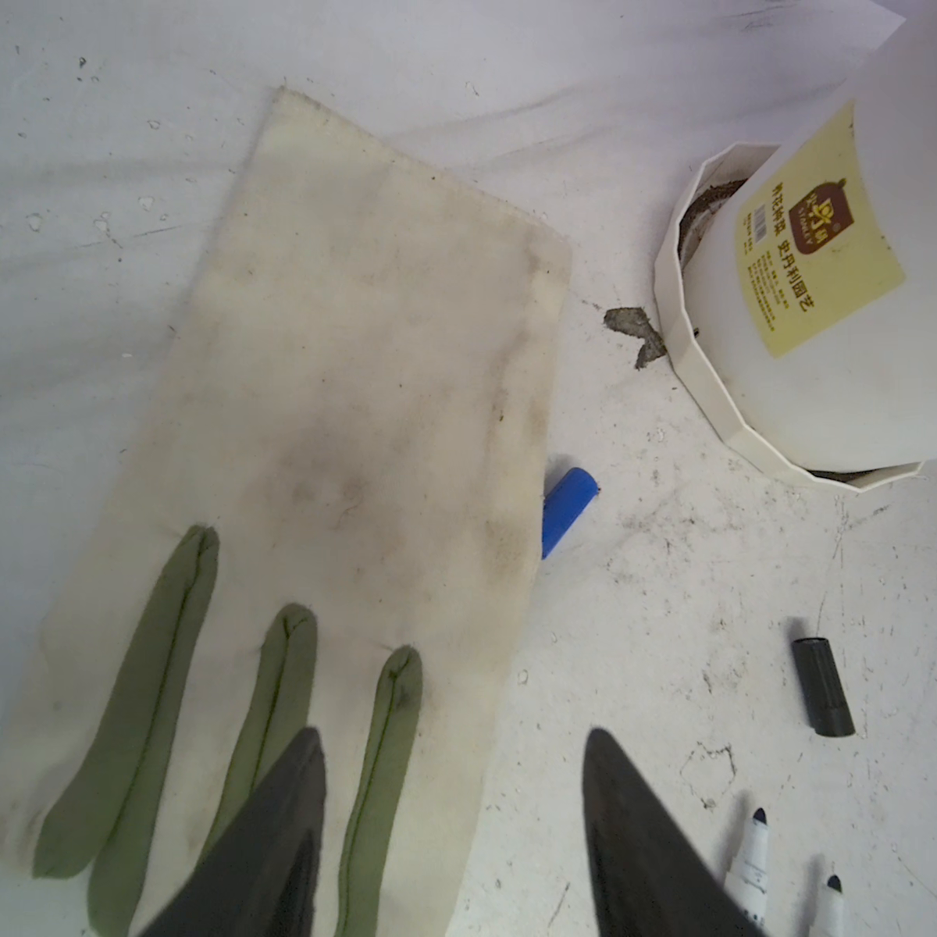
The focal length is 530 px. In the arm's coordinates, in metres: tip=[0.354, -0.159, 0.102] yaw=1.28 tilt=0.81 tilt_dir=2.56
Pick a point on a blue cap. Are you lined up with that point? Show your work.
Blue cap: pixel (575, 489)
Where the gripper would land, going straight down: (387, 715)
Gap right in the image ~ 0.068 m
Gap up in the image ~ 0.068 m
Image right, in the arm's axes = (cos(yaw), sin(yaw)) = (cos(1.28), sin(1.28)) = (0.287, 0.958)
Image up, in the arm's axes = (-sin(yaw), cos(yaw)) = (-0.958, 0.287)
Move = gap right * image right + gap up * image up = 0.068 * (0.287, 0.958) + 0.068 * (-0.958, 0.287) = (-0.046, 0.085) m
Target = tip + move = (0.354, -0.159) + (-0.046, 0.085) = (0.308, -0.074) m
Distance to move = sqrt((-0.046)**2 + 0.085**2) = 0.097 m
Lined up (within 0.02 m)? 0.097 >= 0.02, so no
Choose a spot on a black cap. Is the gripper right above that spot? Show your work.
Black cap: pixel (829, 714)
Where the gripper would land, going straight down: (387, 715)
Gap right in the image ~ 0.179 m
Gap up in the image ~ -0.008 m
Image right, in the arm's axes = (cos(yaw), sin(yaw)) = (cos(1.28), sin(1.28)) = (0.287, 0.958)
Image up, in the arm's axes = (-sin(yaw), cos(yaw)) = (-0.958, 0.287)
Move = gap right * image right + gap up * image up = 0.179 * (0.287, 0.958) + (-0.008) * (-0.958, 0.287) = (0.059, 0.169) m
Target = tip + move = (0.354, -0.159) + (0.059, 0.169) = (0.413, 0.010) m
Distance to move = sqrt(0.059**2 + 0.169**2) = 0.179 m
Lined up (within 0.02 m)? 0.179 >= 0.02, so no
